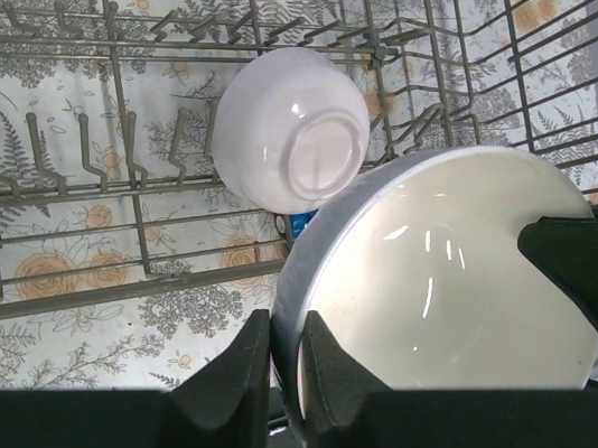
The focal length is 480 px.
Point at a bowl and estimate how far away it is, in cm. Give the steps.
Pixel: (292, 119)
Opposite edges: (252, 201), (329, 62)
Span in the image = sqrt((329 - 252)**2 + (201 - 62)**2) = 159 px
True span ~ 9.9 cm
Distance = focal length * true span / span in the image = 480 * 9.9 / 159 = 29.9 cm
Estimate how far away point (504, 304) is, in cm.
19.3
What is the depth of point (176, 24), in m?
0.383
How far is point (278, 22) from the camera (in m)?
0.421
